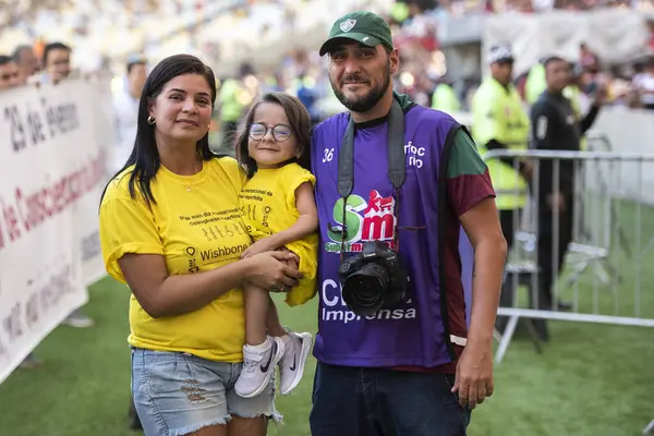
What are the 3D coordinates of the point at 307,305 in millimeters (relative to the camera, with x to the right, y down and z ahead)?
(-178, 821, 8797)

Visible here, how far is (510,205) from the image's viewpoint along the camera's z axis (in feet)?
25.6

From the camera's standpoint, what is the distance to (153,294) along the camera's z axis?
3.03 m

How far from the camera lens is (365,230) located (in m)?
3.04

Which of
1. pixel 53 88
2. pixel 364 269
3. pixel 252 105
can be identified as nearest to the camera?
pixel 364 269

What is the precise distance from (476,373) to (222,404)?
0.87 metres

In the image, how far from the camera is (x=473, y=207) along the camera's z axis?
297 cm

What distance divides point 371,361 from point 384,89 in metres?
0.88

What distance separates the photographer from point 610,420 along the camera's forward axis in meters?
5.68

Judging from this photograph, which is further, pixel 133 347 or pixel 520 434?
pixel 520 434

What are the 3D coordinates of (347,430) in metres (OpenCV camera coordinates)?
(0.07, 0.71, 3.15)

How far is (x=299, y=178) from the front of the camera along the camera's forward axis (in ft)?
10.4

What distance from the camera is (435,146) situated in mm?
3004

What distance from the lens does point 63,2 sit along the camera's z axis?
41312 mm

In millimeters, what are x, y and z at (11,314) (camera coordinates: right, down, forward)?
(-1931, 590, 5754)

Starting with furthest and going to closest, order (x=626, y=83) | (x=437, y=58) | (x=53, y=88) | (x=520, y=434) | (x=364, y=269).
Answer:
1. (x=437, y=58)
2. (x=626, y=83)
3. (x=53, y=88)
4. (x=520, y=434)
5. (x=364, y=269)

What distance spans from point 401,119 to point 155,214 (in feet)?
2.85

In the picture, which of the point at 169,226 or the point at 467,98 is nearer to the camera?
the point at 169,226

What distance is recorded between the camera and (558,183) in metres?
7.95

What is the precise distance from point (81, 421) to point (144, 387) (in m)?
2.90

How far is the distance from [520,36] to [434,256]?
47.7ft

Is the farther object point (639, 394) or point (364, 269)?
point (639, 394)

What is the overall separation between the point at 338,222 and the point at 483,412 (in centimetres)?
317
